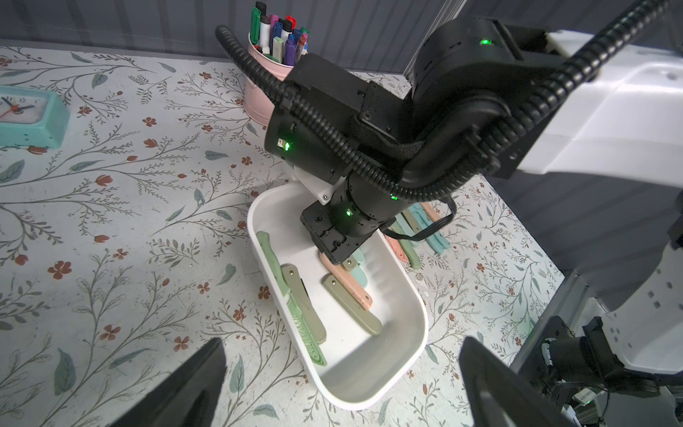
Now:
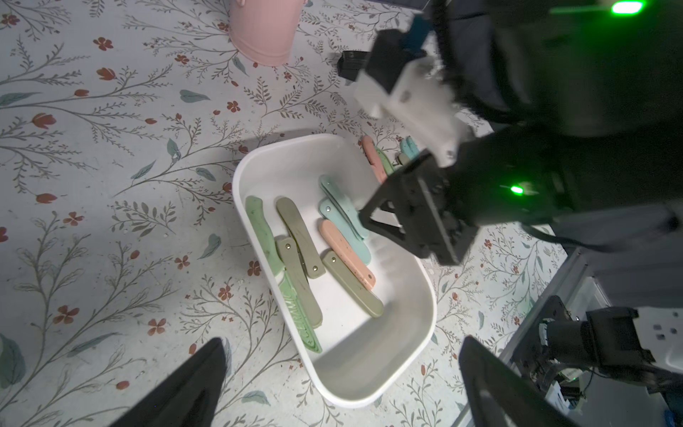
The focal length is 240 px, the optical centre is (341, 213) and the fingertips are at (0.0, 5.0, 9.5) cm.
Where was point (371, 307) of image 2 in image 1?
[370, 326]
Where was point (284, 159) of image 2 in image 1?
[288, 199]
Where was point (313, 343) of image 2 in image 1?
[318, 357]
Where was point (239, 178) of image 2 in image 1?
[252, 215]
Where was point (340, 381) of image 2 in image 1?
[343, 393]
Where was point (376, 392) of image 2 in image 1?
[376, 394]
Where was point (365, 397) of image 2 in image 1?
[365, 400]
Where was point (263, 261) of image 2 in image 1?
[273, 283]
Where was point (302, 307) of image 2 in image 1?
[307, 325]
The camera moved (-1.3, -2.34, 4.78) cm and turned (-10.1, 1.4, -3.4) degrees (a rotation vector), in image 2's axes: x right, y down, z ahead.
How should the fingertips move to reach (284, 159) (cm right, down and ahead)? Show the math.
Match in image 1: (288, 199)
Lens distortion: small
Without the rotation = (288, 199) rotated by (10.1, -1.4, 3.4) degrees = (282, 152)
Shift in y = 152 − 159 = -7 px, too small to triangulate
Depth by eye ≈ 27.7 cm
Right of the camera ≈ -6.5 cm
Down from the camera ≈ -5.8 cm
Offset = (right, down, depth) − fingertips = (-6.5, -5.8, 27.7) − (0.0, 5.0, 9.5) = (-6.5, -10.8, 18.2) cm
Would the fingertips close on that exact spot? no
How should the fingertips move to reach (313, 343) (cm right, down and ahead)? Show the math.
Match in image 1: (318, 357)
Lens distortion: small
Without the rotation = (318, 357) rotated by (10.1, -1.4, 3.4) degrees = (308, 303)
Shift in y = 303 − 343 = -40 px
Pixels from centre = 303 − 213 = 90 px
Depth = (focal length × move down − pixels from centre × move ahead) / shift = (240 × (-2.34) − 90 × 4.78) / (-40) = (-561.6 − 430.2) / (-40) = -991.8 / (-40) = 24.8 cm
Right of the camera ≈ -2.9 cm
Down from the camera ≈ 12.6 cm
Offset = (right, down, depth) − fingertips = (-2.9, 12.6, 24.8) − (0.0, 5.0, 9.5) = (-2.9, 7.6, 15.3) cm
Would the fingertips close on that exact spot? no
